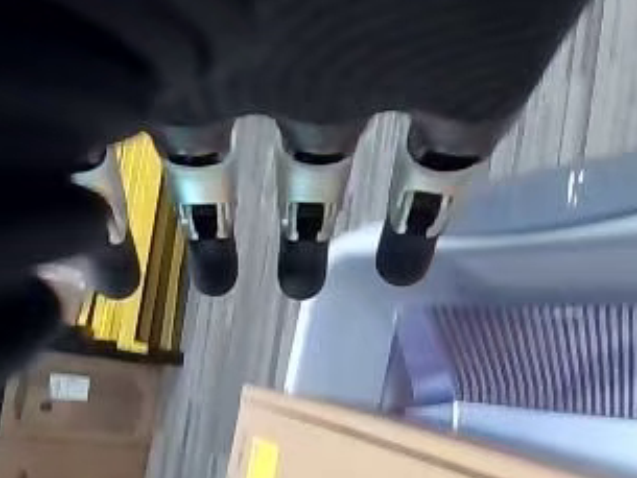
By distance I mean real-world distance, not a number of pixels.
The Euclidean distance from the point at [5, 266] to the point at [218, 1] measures 3.5 cm.
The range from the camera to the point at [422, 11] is 8.7 cm.
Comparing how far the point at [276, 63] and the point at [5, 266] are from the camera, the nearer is the point at [5, 266].
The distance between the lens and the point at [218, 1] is 7.3 cm.
